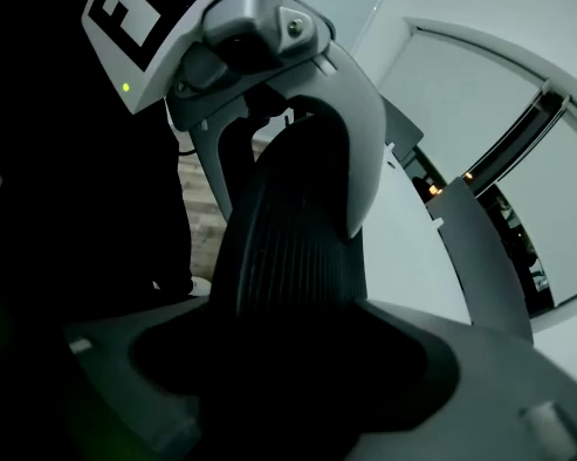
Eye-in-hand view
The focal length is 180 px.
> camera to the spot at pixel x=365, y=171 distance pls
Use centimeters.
8.5 centimeters
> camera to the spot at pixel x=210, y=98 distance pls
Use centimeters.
7.5 centimeters
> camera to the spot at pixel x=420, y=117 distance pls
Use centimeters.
96.3 centimeters
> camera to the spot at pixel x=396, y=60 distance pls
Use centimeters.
104.9 centimeters
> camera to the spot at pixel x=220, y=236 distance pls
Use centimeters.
122.1 centimeters
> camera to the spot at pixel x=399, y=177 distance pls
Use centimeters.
90.7 centimeters
